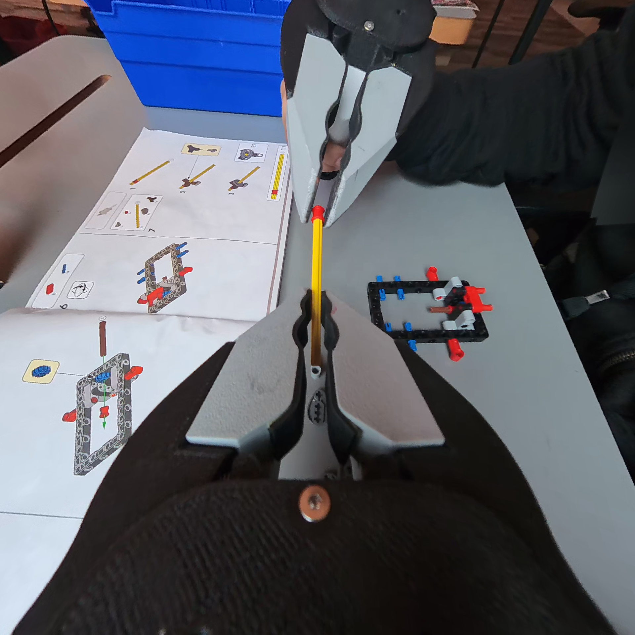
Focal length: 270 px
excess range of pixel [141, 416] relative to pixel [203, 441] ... 4.2 inches
